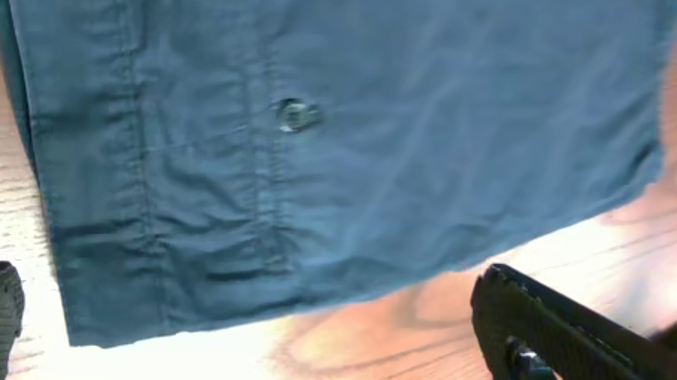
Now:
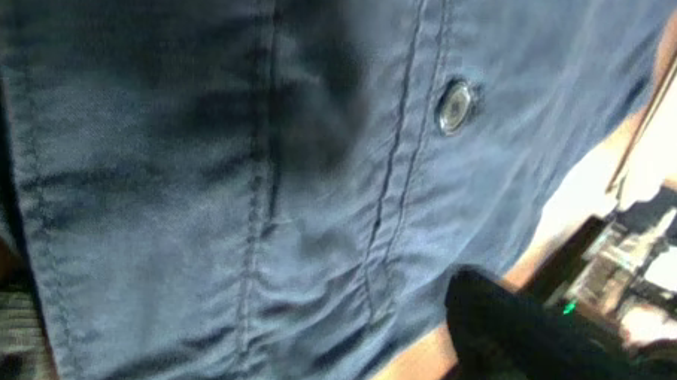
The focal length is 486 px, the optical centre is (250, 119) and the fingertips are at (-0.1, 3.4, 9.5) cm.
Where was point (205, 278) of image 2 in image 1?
[113, 177]
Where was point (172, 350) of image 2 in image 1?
[104, 223]
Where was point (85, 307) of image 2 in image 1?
[57, 178]
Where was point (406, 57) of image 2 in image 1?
[239, 82]
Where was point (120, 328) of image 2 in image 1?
[76, 199]
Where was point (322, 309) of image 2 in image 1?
[209, 237]
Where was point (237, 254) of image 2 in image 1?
[129, 165]
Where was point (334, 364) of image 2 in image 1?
[227, 283]
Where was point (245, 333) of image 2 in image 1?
[147, 226]
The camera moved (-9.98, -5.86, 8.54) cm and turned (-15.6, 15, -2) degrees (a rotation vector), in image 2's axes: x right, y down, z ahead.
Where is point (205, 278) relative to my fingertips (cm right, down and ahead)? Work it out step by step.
Same point in image 1: (113, 177)
Lens distortion: small
Corrected for the turn = (113, 177) rotated by (15.6, -15, 2) degrees = (-41, 34)
Disparity in x = -41 - 205 = -246 px
Pixels from centre = -41 - 250 = -291 px
Depth = (focal length * move right - pixels from centre * move ahead) / disparity = (486 * (-9.98) - (-291) * 8.54) / (-246) = (-4850.28 - (-2485.14)) / (-246) = -2365.14 / (-246) = 9.6 cm
Right of the camera = (x - centre x) * depth / focal length = (205 - 250) * 9.6 / 486 = -0.9 cm
Down from the camera = (y - centre y) * depth / focal length = (278 - 119) * 9.6 / 486 = 3.1 cm
Offset = (right, down, depth) - fingertips = (-0.9, 3.1, 9.6) - (-0.1, 3.4, 9.5) = (-0.8, -0.3, 0.1) cm
Between the fingers? yes
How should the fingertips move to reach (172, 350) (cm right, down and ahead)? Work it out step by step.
Same point in image 1: (104, 223)
Lens distortion: small
Corrected for the turn = (104, 223) rotated by (15.6, -15, 2) degrees = (-48, 85)
Disparity in y = 85 - 350 = -265 px
Pixels from centre = 85 - 119 = -34 px
Depth = (focal length * move down - pixels from centre * move ahead) / disparity = (486 * (-5.86) - (-34) * 8.54) / (-265) = (-2847.96 - (-290.36)) / (-265) = -2557.6 / (-265) = 9.7 cm
Right of the camera = (x - centre x) * depth / focal length = (172 - 250) * 9.7 / 486 = -1.6 cm
Down from the camera = (y - centre y) * depth / focal length = (350 - 119) * 9.7 / 486 = 4.6 cm
Offset = (right, down, depth) - fingertips = (-1.6, 4.6, 9.7) - (-0.1, 3.4, 9.5) = (-1.5, 1.2, 0.2) cm
Between the fingers? maybe
